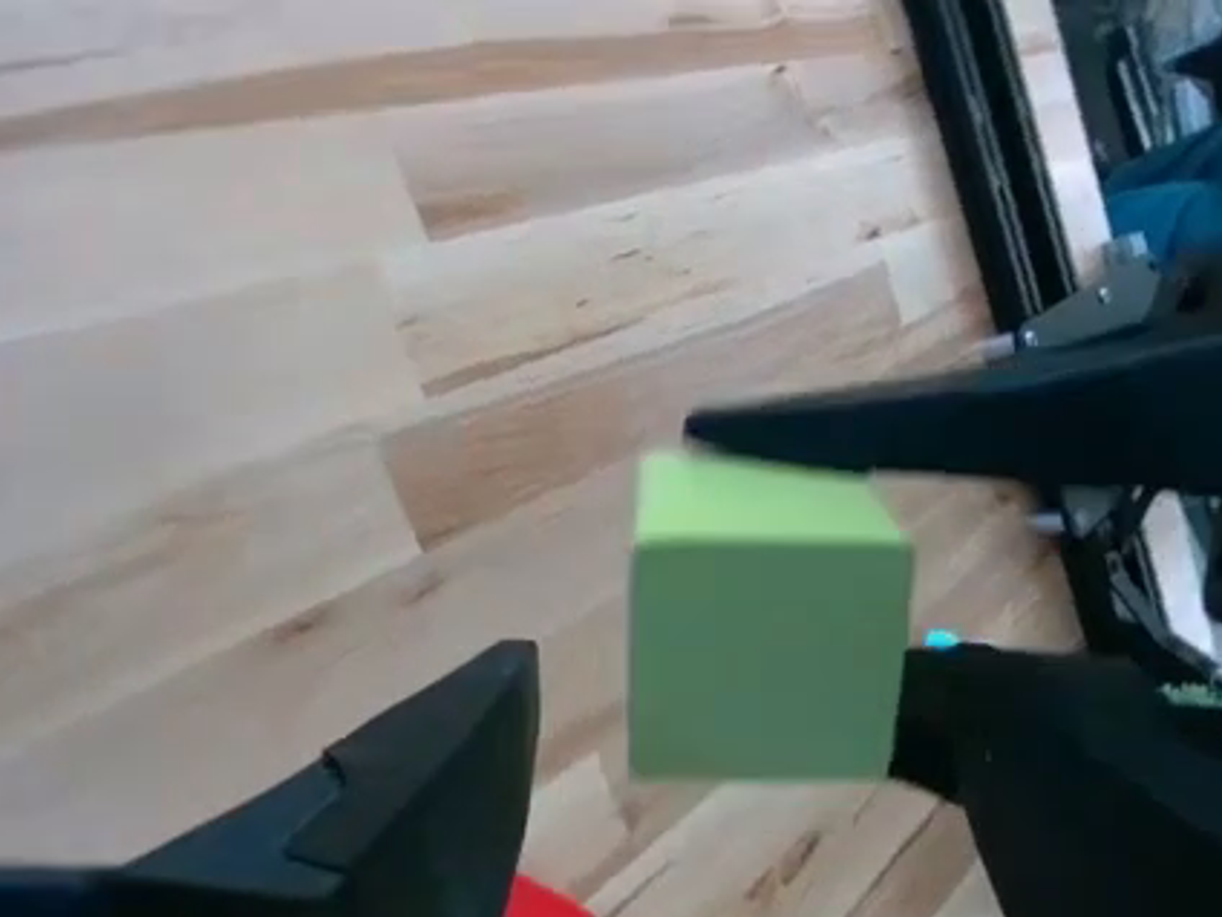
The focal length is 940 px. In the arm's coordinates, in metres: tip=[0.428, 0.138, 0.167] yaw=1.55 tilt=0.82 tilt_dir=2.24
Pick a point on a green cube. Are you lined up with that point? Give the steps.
Green cube: pixel (762, 618)
Where the gripper would land if lowered vertically: (758, 690)
Offset right in the picture ≈ -0.001 m
Offset up in the picture ≈ 0.009 m
Picture right, in the arm's axes = (cos(yaw), sin(yaw)) = (cos(1.55), sin(1.55)) = (0.021, 1.000)
Picture up, in the arm's axes = (-sin(yaw), cos(yaw)) = (-1.000, 0.021)
Move = offset right * picture right + offset up * picture up = -0.001 * (0.021, 1.000) + 0.009 * (-1.000, 0.021) = (-0.009, -0.001) m
New position = tip + move = (0.428, 0.138) + (-0.009, -0.001) = (0.419, 0.137) m
Length of the move = sqrt((-0.009)^2 + (-0.001)^2) = 0.009 m
Lined up (within 0.02 m)? 0.009 < 0.02, so yes
